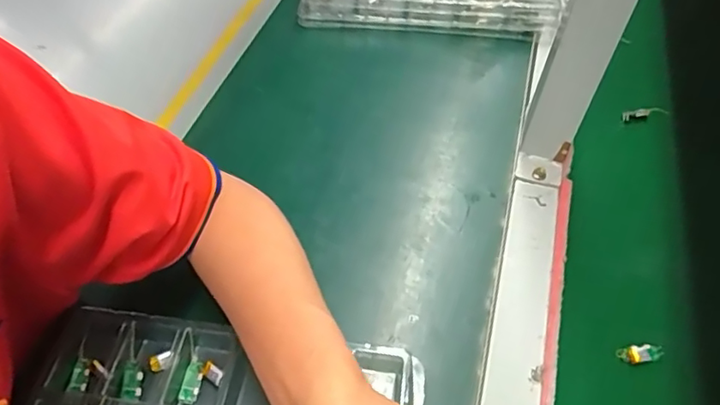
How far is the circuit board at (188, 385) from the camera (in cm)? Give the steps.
Endpoints: (199, 361), (184, 404)
Actual span ≈ 3.1 cm
Apparent span = √((199 − 184)² + (404 − 361)²) = 46 px
Focal length ≈ 570 px
Distance = focal length × actual span ÷ apparent span = 570 × 3.1 ÷ 46 = 38.4 cm
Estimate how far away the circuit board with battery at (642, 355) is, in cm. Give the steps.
Endpoints: (616, 356), (663, 352)
Actual span ≈ 3.4 cm
Apparent span = √((663 − 616)² + (356 − 352)²) = 47 px
Distance = focal length × actual span ÷ apparent span = 570 × 3.4 ÷ 47 = 41.2 cm
